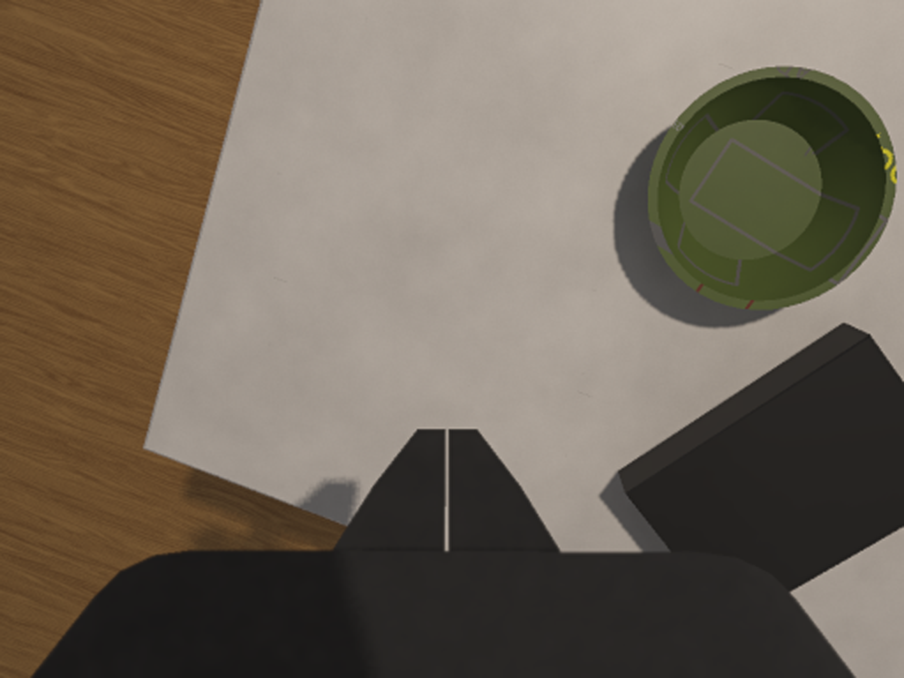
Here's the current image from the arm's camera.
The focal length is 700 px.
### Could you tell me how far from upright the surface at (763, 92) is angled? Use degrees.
28 deg

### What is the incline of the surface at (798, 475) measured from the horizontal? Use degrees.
0 deg

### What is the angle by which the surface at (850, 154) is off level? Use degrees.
61 deg

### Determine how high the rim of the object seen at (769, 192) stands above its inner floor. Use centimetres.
2.5 cm

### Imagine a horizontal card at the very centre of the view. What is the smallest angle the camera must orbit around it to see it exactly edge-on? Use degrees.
76 deg

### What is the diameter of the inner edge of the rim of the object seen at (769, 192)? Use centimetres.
8.7 cm

